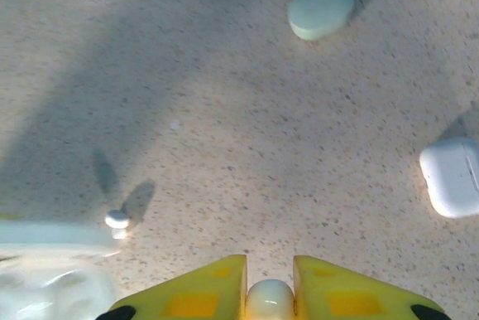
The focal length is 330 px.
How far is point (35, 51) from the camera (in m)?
0.371
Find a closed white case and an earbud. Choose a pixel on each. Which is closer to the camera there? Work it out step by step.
Closed white case: pixel (457, 176), depth ≈ 24.0 cm
Earbud: pixel (270, 310), depth ≈ 8.3 cm
Depths: 8.3 < 24.0
Answer: earbud
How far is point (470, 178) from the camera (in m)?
0.238
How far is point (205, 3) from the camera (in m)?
0.339
